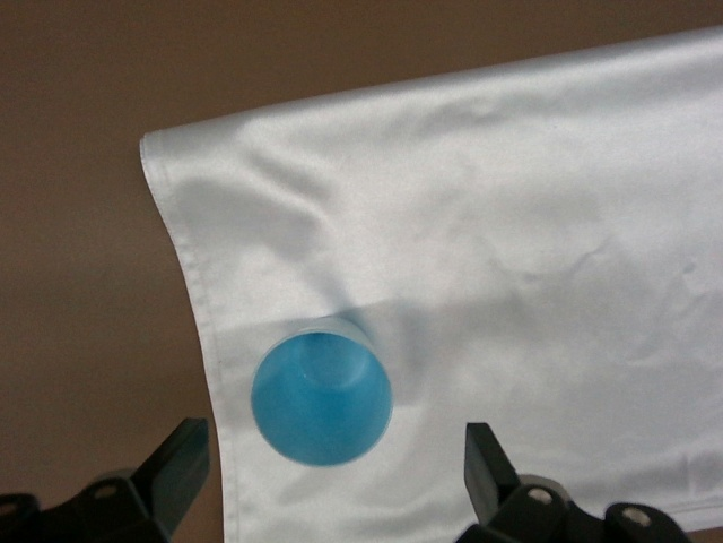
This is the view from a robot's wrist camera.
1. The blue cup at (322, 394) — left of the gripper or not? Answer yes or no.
Yes.
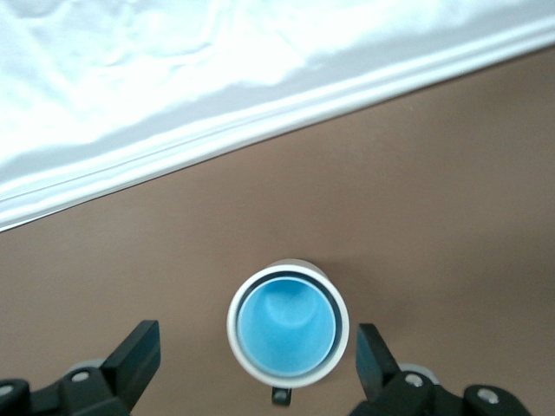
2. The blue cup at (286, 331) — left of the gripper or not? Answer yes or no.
No.
